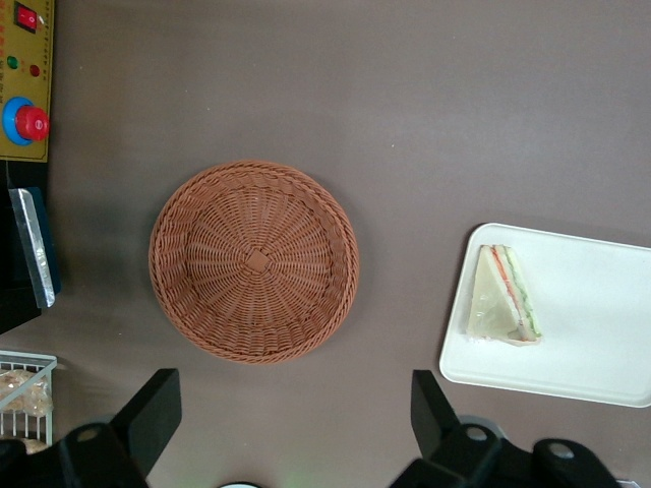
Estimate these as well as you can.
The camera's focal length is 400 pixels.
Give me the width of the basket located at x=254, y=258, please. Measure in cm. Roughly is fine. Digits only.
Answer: 29
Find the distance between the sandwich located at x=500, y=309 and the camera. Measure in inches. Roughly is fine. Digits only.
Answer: 23
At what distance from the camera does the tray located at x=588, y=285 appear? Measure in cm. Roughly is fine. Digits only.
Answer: 61
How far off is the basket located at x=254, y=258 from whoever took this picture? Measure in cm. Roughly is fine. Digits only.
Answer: 59
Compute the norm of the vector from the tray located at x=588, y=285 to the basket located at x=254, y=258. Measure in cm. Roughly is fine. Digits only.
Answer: 52
